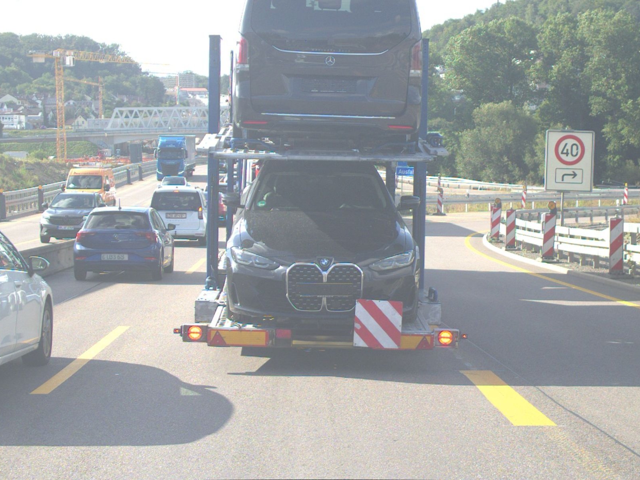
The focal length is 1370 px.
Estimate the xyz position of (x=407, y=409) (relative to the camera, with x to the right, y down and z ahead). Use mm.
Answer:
(663, 1276, 10399)

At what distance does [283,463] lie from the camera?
8278 millimetres

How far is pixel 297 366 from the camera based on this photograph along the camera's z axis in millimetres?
13124

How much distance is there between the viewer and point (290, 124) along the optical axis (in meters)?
12.8

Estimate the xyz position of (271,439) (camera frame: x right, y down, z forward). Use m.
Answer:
(-0.33, 1.33, 9.17)

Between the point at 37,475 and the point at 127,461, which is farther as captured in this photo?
the point at 127,461

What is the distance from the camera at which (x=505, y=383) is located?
12182 mm

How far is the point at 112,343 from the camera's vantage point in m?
15.1

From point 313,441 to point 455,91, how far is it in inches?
187

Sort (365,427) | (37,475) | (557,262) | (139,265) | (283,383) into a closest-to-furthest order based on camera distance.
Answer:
(37,475)
(365,427)
(283,383)
(139,265)
(557,262)

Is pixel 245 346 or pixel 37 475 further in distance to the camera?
pixel 245 346

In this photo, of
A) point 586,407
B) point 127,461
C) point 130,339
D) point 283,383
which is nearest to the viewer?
point 127,461

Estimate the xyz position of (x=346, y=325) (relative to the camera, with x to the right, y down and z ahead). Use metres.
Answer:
(0.27, 0.86, 13.94)

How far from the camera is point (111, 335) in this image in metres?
16.2

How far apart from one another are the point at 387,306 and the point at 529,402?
1.80 meters

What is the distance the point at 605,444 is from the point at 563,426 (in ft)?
2.21

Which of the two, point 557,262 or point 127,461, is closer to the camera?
point 127,461

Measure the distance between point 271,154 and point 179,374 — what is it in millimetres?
2348

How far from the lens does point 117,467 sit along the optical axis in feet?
27.0

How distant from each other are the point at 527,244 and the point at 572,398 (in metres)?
29.4

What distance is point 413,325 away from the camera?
11976 mm

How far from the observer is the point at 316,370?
1288 centimetres

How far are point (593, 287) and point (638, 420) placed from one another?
15.6 m
